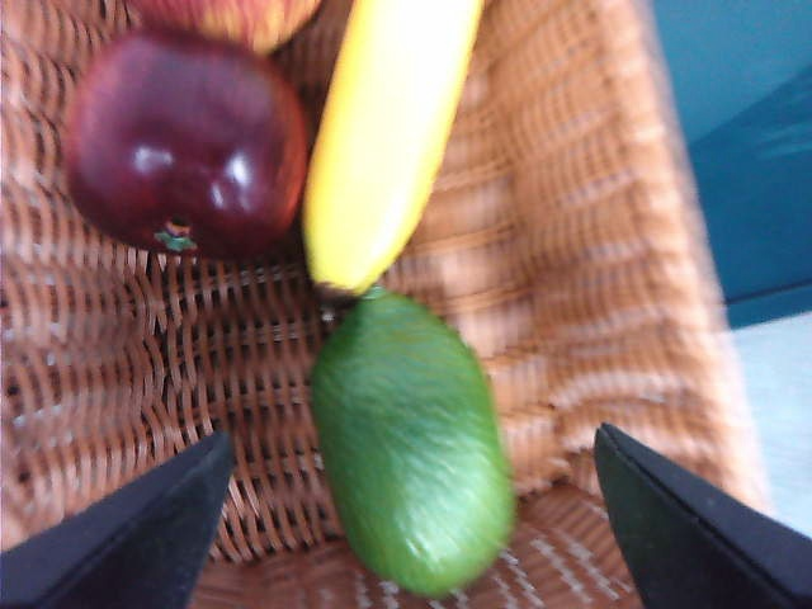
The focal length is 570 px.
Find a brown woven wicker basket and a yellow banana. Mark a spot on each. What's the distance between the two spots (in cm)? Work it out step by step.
Brown woven wicker basket: at (571, 255), depth ≈ 19.2 cm
Yellow banana: at (382, 140), depth ≈ 16.9 cm
Offset in the image plane ≈ 6.9 cm
Depth offset = 19.2 - 16.9 = 2.3 cm
Distance = √(offset in the image plane² + depth offset²) = √(6.9² + 2.3²) = 7.3 cm
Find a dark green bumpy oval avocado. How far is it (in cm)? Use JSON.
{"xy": [414, 444], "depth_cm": 14.7}
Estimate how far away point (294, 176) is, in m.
0.167
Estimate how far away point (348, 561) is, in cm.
18.4
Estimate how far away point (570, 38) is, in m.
0.183
